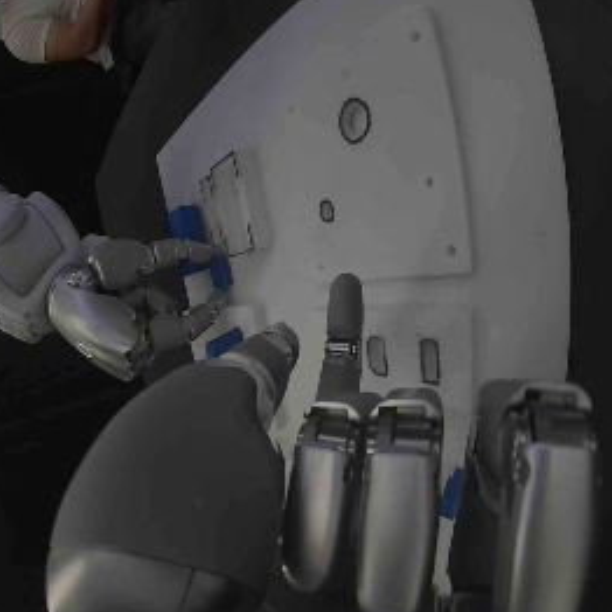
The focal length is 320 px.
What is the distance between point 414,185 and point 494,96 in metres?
0.057

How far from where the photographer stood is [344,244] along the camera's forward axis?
0.205 metres

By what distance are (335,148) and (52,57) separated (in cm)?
101.7

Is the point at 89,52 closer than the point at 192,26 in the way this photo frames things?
No

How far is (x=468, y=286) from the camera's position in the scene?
0.536ft

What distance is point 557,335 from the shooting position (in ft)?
0.447

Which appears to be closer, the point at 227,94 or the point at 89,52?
the point at 227,94

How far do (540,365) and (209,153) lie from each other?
0.959 feet

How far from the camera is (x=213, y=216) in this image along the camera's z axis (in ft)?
0.934

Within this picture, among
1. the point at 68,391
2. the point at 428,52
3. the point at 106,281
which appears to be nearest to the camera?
the point at 428,52

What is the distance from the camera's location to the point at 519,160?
0.133 m

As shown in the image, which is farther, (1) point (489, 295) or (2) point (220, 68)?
(2) point (220, 68)

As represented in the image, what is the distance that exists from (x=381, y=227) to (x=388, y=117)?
0.050m

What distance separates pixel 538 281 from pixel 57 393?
134.7cm

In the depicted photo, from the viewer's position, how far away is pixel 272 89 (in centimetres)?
21.7

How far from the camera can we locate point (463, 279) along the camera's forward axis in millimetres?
164

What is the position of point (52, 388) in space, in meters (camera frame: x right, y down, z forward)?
(-0.949, 0.222, 0.923)

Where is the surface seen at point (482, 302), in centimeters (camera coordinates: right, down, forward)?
(9.7, -0.4, 16.0)

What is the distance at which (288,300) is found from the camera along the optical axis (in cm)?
26.0

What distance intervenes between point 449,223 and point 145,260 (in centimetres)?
23.3

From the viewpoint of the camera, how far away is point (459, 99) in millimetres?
144

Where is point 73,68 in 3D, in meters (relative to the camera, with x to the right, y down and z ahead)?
(-0.823, -0.745, 0.866)

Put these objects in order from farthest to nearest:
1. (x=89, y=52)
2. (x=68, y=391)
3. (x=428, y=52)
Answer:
(x=68, y=391)
(x=89, y=52)
(x=428, y=52)
